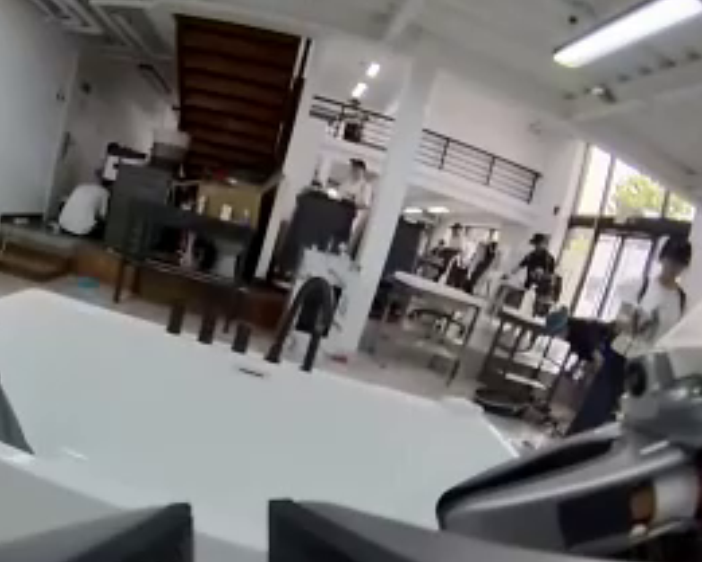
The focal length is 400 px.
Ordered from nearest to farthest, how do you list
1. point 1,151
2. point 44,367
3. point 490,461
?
1. point 44,367
2. point 490,461
3. point 1,151

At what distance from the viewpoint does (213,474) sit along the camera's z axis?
944 mm

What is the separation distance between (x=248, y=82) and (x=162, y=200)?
1.541 meters

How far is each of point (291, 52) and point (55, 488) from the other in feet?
12.614

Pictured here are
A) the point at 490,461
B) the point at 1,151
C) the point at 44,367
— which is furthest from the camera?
the point at 1,151

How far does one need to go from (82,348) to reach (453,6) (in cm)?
326.7

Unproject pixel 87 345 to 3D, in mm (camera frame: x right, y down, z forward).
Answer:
(-689, 170, 920)

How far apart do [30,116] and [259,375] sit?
3705mm

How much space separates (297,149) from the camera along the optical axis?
3670 millimetres

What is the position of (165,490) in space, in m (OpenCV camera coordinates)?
(-0.461, 0.562, 0.917)

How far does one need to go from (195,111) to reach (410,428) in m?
3.926

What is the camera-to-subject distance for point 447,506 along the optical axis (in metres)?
0.207

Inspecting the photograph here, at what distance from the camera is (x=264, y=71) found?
11.687 feet

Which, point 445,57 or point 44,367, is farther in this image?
point 445,57

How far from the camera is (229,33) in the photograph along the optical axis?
3.327m

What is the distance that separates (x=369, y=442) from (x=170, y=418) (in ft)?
1.726

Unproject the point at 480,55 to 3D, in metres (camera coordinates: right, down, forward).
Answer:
(1.194, -1.927, 3.461)

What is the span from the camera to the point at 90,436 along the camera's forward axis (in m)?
0.892

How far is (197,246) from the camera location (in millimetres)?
3109

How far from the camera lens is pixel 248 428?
38.87 inches

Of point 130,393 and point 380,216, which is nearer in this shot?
point 130,393

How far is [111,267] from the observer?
2.834m
